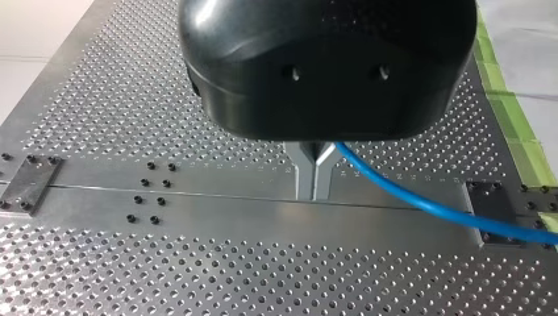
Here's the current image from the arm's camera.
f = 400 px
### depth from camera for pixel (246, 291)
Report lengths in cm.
roughly 45.8 centimetres

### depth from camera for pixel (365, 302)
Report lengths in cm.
roughly 45.2 centimetres

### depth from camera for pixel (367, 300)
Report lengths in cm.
roughly 45.4 centimetres

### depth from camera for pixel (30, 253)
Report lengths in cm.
roughly 48.4 centimetres

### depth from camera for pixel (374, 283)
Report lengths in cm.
roughly 47.1 centimetres

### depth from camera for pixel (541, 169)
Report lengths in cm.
roughly 58.9 centimetres

